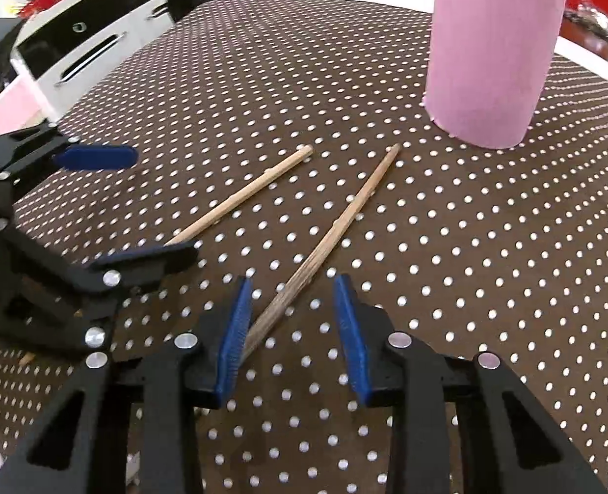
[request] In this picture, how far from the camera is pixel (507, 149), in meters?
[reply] approximately 0.156 meters
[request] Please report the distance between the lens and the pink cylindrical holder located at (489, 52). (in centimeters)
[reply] approximately 11.0 centimeters
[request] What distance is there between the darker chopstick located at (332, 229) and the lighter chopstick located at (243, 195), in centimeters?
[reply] approximately 5.3 centimeters
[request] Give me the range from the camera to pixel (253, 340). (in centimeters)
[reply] approximately 12.5 centimeters
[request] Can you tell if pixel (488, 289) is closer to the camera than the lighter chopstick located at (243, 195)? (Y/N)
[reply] Y
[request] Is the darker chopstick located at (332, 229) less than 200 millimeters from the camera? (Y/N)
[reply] Y
